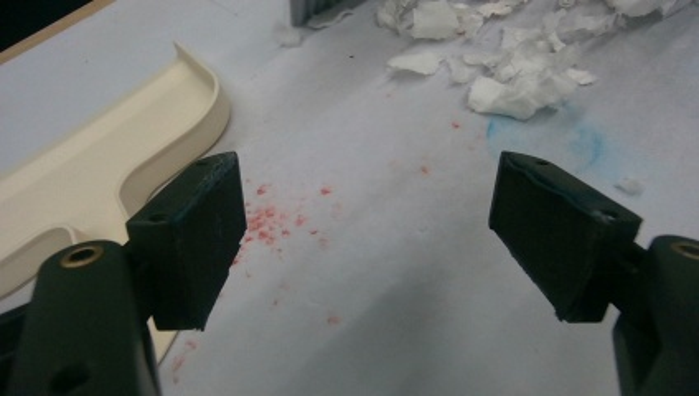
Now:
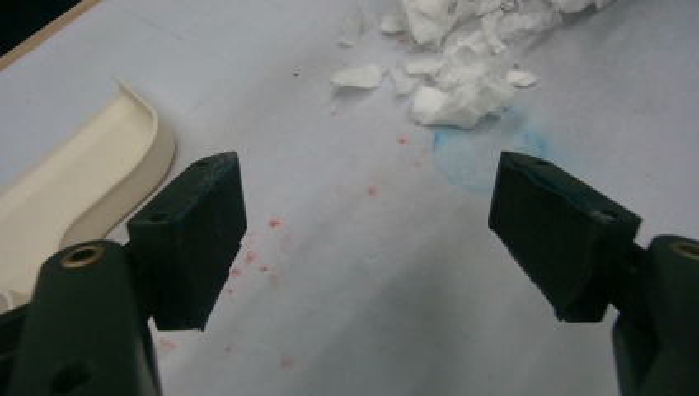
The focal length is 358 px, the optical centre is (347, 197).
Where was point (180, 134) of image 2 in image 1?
[234, 102]
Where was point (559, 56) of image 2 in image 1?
[619, 59]
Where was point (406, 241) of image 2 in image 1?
[457, 218]
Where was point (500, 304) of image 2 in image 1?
hidden
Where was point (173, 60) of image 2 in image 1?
[230, 33]
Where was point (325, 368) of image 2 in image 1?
[372, 328]
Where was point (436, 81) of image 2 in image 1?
[493, 72]
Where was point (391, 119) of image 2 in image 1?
[446, 105]
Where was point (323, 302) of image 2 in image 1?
[372, 267]
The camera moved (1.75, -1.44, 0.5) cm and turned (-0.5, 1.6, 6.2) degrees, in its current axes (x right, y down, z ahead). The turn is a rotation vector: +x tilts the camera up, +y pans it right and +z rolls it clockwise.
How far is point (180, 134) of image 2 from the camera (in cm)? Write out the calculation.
In image 1: (234, 102)
Lens distortion: small
Corrected for the turn = (234, 102) rotated by (0.5, -1.6, -6.2) degrees = (213, 111)
Shift in x = 213 - 180 = 33 px
Pixels from centre = 213 - 347 = -134 px
Depth = (focal length · move right - pixels from centre · move ahead) / shift = (358 · 1.75 - (-134) · 0.5) / 33 = (626.5 - (-67)) / 33 = 693.5 / 33 = 21.0 cm
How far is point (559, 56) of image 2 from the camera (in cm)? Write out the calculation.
In image 1: (619, 59)
Lens distortion: small
Corrected for the turn = (619, 59) rotated by (0.5, -1.6, -6.2) degrees = (588, 31)
Shift in x = 588 - 559 = 29 px
Pixels from centre = 588 - 347 = 241 px
Depth = (focal length · move right - pixels from centre · move ahead) / shift = (358 · 1.75 - 241 · 0.5) / 29 = (626.5 - 120.5) / 29 = 506 / 29 = 17.4 cm
